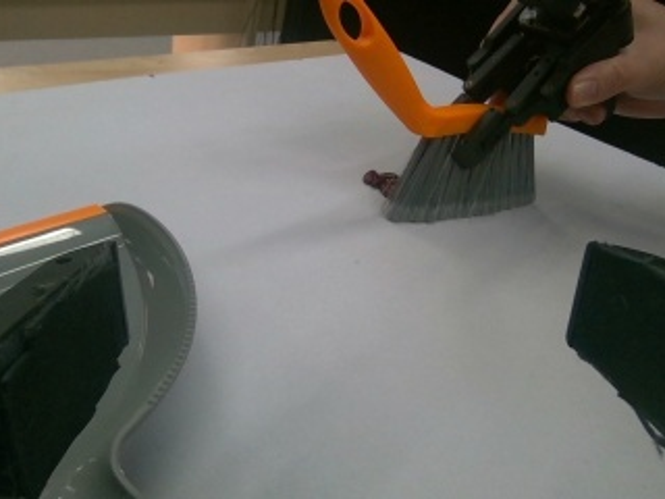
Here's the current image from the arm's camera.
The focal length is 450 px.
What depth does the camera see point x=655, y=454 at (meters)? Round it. 0.21 meters
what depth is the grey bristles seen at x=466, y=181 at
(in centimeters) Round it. 33 centimeters
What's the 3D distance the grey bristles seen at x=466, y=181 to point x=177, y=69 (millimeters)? 339 millimeters
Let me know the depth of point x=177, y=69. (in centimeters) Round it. 48 centimeters
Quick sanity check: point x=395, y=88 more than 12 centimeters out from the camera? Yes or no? Yes
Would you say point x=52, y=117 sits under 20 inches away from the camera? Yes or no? Yes
